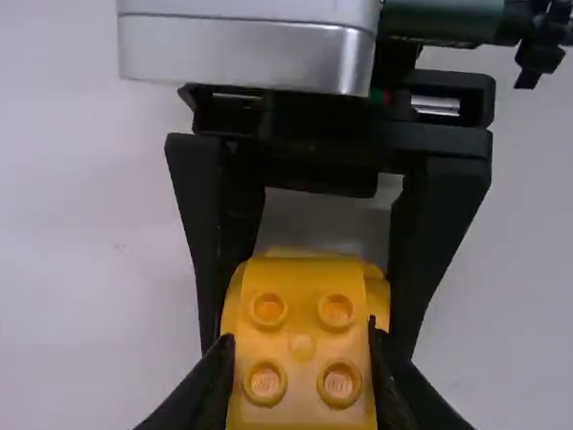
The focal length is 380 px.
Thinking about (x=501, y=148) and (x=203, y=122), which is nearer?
(x=203, y=122)

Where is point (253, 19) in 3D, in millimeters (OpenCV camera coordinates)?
(-6, -33, 63)

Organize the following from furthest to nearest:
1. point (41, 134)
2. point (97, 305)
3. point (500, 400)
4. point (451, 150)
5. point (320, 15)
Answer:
point (41, 134) → point (97, 305) → point (500, 400) → point (451, 150) → point (320, 15)

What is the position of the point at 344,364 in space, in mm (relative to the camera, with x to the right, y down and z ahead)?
(13, 34, 85)

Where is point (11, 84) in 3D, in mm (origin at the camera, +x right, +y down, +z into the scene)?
(-186, -88, 259)

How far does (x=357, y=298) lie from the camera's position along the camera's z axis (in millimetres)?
94

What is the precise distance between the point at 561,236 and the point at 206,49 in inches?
6.71

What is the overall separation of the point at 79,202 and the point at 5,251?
0.129 feet

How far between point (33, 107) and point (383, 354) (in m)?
0.265

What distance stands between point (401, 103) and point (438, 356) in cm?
9.5

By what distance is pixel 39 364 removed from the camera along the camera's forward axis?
0.152 metres

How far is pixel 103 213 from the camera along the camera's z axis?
191 mm

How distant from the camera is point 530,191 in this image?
0.574ft

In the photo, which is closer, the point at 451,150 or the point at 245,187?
the point at 451,150

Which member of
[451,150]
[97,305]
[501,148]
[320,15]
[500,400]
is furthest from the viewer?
[501,148]

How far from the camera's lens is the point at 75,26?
294 mm

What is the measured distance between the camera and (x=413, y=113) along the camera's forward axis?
10.6 cm

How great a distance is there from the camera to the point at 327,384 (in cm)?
8.5

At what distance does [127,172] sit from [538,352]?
8.18 inches

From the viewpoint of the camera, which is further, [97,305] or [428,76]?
[97,305]

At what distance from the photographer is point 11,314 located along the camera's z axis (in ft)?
0.544

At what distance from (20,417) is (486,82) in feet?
0.653

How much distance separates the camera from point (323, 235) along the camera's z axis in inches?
6.81
